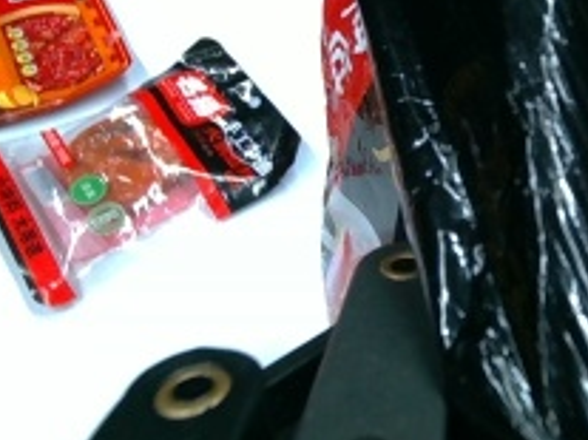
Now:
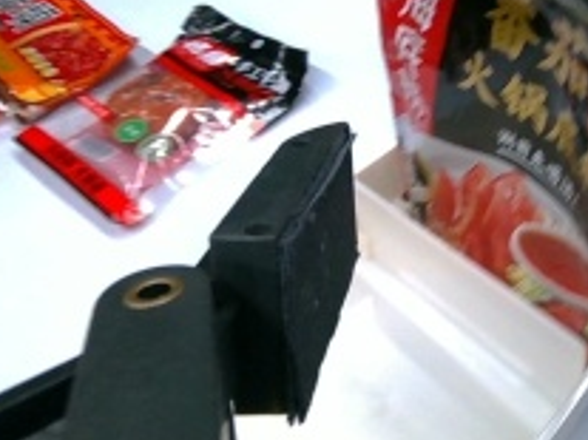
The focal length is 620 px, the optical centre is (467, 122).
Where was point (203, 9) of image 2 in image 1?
[208, 44]
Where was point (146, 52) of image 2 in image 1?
[140, 72]
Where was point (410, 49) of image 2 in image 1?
hidden
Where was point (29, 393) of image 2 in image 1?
on the gripper
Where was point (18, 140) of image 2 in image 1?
out of view
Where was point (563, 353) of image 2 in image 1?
out of view
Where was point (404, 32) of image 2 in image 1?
hidden
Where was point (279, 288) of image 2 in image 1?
on the gripper
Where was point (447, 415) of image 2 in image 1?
out of view
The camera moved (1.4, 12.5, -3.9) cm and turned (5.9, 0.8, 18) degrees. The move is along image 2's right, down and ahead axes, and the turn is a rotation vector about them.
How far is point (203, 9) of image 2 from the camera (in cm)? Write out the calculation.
In image 1: (208, 44)
Lens distortion: small
Corrected for the turn = (208, 44) rotated by (-5.9, -0.8, -18) degrees = (197, 192)
Shift in y = 192 - 9 = 183 px
Pixels from centre = 192 - 122 = 70 px
Depth = (focal length * move down - pixels from centre * move ahead) / shift = (620 * 12.5 - 70 * (-3.9)) / 183 = (7750 - (-273)) / 183 = 8023 / 183 = 43.8 cm
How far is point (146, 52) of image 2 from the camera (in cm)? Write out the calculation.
In image 1: (140, 72)
Lens distortion: small
Corrected for the turn = (140, 72) rotated by (-5.9, -0.8, -18) degrees = (138, 241)
Shift in y = 241 - 52 = 189 px
Pixels from centre = 241 - 122 = 119 px
Depth = (focal length * move down - pixels from centre * move ahead) / shift = (620 * 12.5 - 119 * (-3.9)) / 189 = (7750 - (-464.1)) / 189 = 8214.1 / 189 = 43.5 cm
